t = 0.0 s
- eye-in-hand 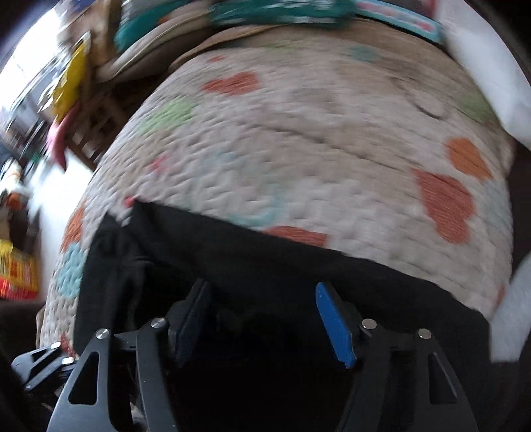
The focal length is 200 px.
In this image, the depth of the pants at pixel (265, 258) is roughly 0.132m.
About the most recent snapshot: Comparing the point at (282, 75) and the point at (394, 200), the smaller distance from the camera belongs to the point at (394, 200).
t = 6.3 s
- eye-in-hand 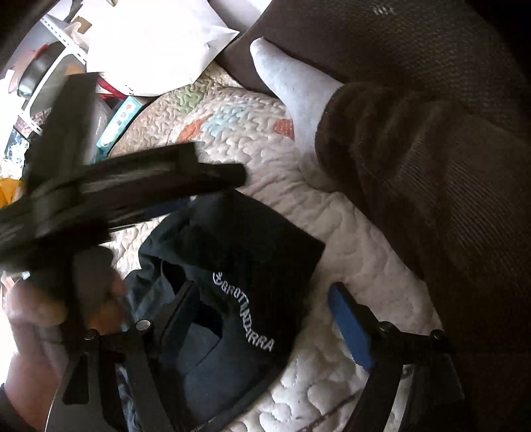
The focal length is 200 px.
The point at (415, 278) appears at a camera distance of 0.096m.
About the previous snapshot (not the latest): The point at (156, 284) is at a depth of 0.136m.
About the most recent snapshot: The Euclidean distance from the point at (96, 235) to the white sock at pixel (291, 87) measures 0.209m.
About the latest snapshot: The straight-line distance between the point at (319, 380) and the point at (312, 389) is 0.007m.
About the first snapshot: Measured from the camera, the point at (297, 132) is 0.204m away.
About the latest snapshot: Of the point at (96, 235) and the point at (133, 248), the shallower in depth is the point at (96, 235).
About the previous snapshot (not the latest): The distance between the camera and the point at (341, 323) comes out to 0.073m.
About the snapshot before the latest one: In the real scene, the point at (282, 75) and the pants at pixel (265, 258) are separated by 0.273m, point to point.
